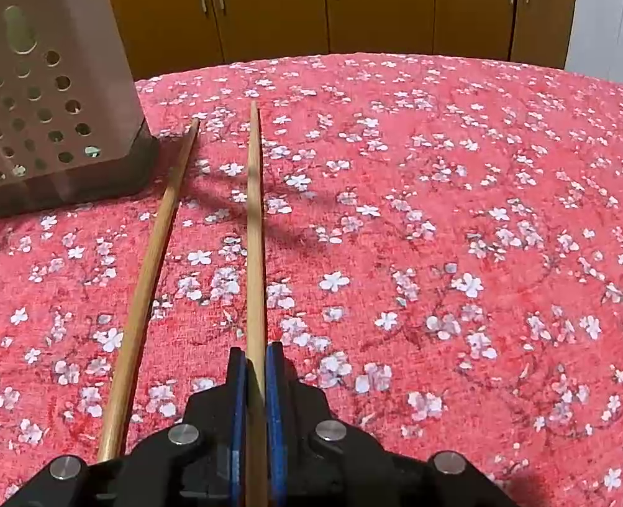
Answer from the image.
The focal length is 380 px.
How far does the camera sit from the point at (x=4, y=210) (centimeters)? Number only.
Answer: 19.0
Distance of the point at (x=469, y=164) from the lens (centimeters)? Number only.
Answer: 20.5
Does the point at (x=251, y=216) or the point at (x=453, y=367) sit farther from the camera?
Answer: point at (x=251, y=216)
